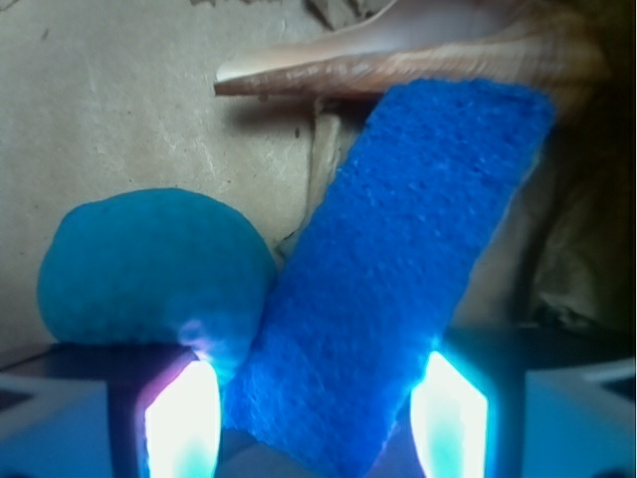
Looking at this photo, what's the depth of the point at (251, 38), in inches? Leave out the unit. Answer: 2.9
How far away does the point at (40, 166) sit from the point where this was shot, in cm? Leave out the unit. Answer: 6.6
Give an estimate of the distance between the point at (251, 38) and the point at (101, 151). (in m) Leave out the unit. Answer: 0.042
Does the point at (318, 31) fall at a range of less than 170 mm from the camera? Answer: Yes
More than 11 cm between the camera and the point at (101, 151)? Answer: No
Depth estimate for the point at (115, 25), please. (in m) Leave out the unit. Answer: 0.067
